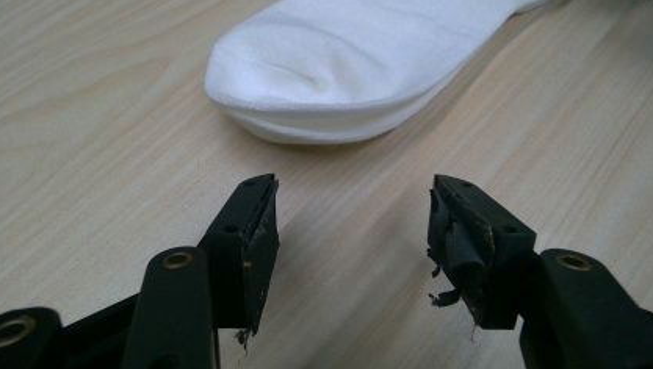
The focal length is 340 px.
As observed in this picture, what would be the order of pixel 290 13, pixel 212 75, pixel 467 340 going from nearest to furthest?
1. pixel 467 340
2. pixel 212 75
3. pixel 290 13

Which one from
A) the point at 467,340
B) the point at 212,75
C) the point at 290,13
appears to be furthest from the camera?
the point at 290,13

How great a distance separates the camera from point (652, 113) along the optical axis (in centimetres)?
13.8

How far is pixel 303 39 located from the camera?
13.0 centimetres

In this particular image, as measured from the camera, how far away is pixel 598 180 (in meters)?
0.12

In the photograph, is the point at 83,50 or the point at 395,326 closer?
the point at 395,326

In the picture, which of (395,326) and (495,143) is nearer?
(395,326)

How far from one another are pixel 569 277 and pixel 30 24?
21.8cm

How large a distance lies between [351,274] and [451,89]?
3.45 inches

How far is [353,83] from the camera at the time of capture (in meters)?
0.13

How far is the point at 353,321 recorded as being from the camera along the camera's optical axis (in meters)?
0.10

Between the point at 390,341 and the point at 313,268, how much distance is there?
0.03 m

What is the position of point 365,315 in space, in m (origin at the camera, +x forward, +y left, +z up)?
(0.102, -0.012, -0.039)

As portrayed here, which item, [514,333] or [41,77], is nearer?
[514,333]

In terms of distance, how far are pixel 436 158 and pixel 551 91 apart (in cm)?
6.4

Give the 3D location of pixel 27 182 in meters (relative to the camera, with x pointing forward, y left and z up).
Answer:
(0.118, 0.106, 0.001)

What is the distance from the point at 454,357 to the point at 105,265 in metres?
0.11

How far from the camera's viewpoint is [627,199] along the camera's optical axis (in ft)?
0.40

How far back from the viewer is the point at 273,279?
10.6 cm

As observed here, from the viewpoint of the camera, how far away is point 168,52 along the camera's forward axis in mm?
146

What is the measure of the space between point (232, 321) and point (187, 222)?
0.172 feet

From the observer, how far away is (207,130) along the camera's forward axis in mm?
129

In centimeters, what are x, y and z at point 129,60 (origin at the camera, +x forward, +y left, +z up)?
(14.4, 8.5, 5.3)
